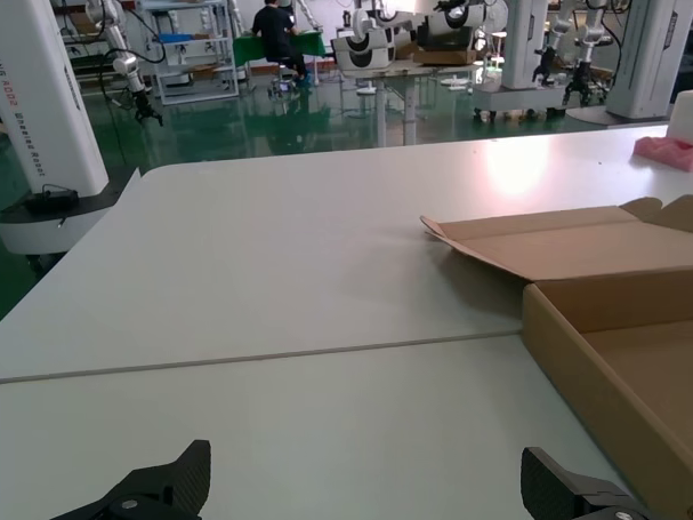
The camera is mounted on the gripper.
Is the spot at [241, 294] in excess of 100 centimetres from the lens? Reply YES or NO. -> NO
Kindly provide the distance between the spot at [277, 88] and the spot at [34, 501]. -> 536.3 centimetres
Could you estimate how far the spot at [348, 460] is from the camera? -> 29.6 centimetres
